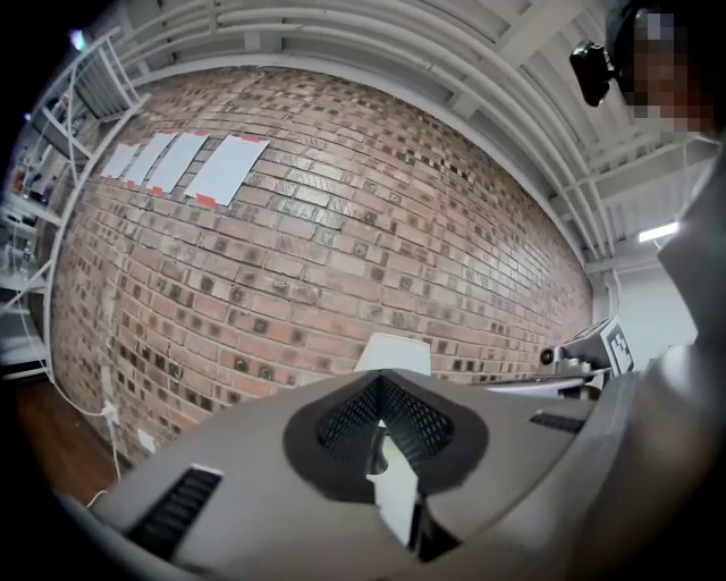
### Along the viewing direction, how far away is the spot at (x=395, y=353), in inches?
13.2in.

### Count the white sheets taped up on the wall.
There are four white sheets taped to the wall.

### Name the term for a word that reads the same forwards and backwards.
A palindrome

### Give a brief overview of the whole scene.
A wide fisheye view shows a large brick wall with white papers taped to it, under a white ceiling with pipes. A grey and black gripper fills the bottom of the view, and white railings stand at the left. A blurred-out patch is at the upper right, with a lit ceiling light below it.

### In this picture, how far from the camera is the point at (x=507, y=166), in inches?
37.0in.

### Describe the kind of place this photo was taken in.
It is an indoor, industrial-looking room with a brick wall and exposed white pipes along the ceiling.

